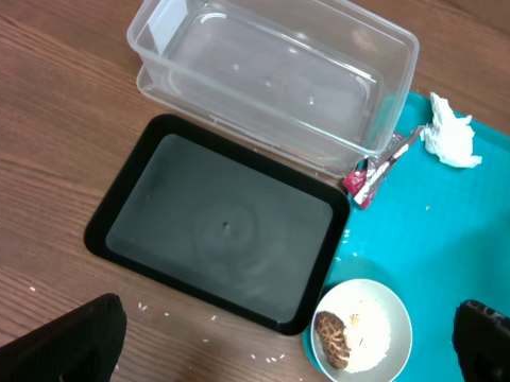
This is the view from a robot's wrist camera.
Is the black tray at [216, 221] located on the left relative to the gripper in this image? True or false?
Answer: true
How far past the fingertips, in the pointing direction, is the bowl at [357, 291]?
Answer: 26.6 cm
Exercise: find the lateral displacement from the fingertips to the teal tray at [440, 250].
Answer: right 20.8 cm
Figure out whether the bowl lies left or right of the hand.
Answer: right
Teleop check — nudging the hand 58 cm forward, would it still be short of the black tray at [216, 221]? True or false?
Answer: false
